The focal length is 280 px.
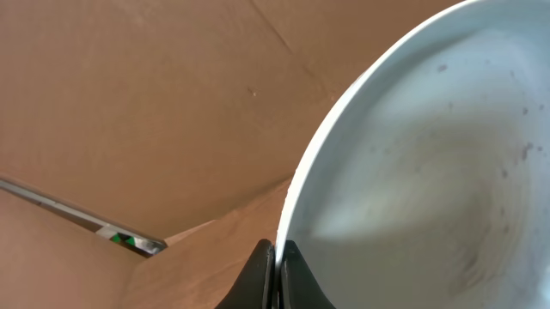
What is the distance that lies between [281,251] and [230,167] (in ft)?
1.899

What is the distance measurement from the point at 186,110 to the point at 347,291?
48.4 centimetres

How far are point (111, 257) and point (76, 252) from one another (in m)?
0.101

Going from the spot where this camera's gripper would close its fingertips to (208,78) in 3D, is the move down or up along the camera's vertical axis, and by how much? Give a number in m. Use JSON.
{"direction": "up", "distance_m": 0.167}

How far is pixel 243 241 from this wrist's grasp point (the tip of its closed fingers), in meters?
0.566

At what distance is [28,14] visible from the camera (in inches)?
15.97

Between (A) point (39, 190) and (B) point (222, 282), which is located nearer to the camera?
(B) point (222, 282)

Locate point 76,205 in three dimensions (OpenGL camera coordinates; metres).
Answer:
(-0.573, -0.144, -0.792)

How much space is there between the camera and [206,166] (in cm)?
65.0

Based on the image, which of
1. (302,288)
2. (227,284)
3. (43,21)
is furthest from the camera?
(227,284)

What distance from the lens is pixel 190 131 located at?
1.878 feet

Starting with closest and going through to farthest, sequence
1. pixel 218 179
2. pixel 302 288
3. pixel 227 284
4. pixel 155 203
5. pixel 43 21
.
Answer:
1. pixel 302 288
2. pixel 43 21
3. pixel 227 284
4. pixel 218 179
5. pixel 155 203

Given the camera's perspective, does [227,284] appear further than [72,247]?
No

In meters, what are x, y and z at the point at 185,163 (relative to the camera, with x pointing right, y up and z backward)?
(-0.212, -0.019, -0.646)

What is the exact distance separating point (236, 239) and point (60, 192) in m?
0.503

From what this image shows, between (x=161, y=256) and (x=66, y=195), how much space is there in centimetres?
31.5

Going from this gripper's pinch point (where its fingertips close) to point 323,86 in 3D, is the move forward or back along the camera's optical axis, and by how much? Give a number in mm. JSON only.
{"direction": "forward", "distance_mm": 409}

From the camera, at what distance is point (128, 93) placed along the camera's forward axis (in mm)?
502

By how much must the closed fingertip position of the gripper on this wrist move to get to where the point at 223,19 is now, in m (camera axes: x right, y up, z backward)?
(-0.078, 0.238, -0.321)

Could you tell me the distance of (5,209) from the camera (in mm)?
771

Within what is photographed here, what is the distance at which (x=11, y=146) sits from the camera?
2.001 feet

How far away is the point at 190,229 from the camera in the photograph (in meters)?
0.881

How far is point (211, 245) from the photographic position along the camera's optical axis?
0.710 metres

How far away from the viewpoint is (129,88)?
0.496 meters

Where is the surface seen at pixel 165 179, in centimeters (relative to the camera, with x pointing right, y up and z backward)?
(-27.6, -6.1, -69.2)

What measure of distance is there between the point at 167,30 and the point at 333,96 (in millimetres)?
301

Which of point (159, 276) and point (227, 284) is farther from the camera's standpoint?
point (159, 276)
